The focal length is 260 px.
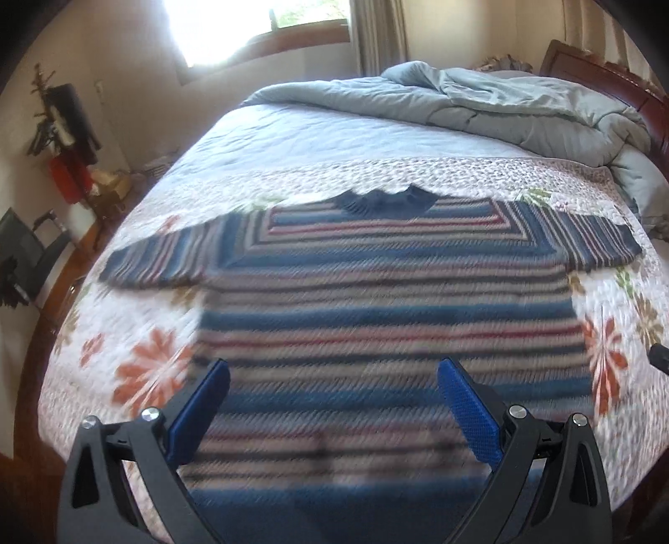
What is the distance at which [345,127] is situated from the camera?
77.7 cm

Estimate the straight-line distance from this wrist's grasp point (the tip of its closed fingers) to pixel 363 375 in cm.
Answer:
13.3

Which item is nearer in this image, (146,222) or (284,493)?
(284,493)

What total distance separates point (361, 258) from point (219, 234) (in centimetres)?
27.4

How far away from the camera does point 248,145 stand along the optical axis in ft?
2.568

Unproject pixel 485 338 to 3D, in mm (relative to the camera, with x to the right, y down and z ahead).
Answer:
(171, 62, 250)

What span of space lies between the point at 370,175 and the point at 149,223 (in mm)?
573

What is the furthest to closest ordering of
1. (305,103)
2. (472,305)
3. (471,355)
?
1. (305,103)
2. (472,305)
3. (471,355)

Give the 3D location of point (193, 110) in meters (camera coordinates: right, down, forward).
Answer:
(-1.205, -1.472, 1.572)

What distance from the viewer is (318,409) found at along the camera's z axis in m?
0.230

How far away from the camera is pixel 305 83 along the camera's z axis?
3.120ft

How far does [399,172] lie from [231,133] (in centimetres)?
80.5

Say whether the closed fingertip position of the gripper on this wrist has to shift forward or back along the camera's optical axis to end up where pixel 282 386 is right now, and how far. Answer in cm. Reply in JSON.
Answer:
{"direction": "forward", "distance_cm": 11.7}

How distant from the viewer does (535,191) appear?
0.413 m

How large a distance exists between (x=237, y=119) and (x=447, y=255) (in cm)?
122.1

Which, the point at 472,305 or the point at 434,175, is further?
the point at 434,175

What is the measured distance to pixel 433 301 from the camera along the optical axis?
0.949 feet

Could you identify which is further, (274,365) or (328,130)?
(328,130)

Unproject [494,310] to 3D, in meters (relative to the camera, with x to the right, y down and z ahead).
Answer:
(0.196, 0.033, 0.269)

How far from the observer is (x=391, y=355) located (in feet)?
0.840

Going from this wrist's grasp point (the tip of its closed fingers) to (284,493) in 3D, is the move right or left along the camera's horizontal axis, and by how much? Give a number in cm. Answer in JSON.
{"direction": "left", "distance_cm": 4.8}

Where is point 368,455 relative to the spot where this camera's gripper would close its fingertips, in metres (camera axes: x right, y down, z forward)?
(0.032, 0.125, 0.067)

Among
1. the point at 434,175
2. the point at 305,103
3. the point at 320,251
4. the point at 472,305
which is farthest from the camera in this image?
the point at 305,103

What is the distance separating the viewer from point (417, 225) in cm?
37.7

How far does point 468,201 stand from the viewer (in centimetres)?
42.3

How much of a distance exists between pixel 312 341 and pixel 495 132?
0.808 m

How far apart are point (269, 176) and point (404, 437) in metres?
0.620
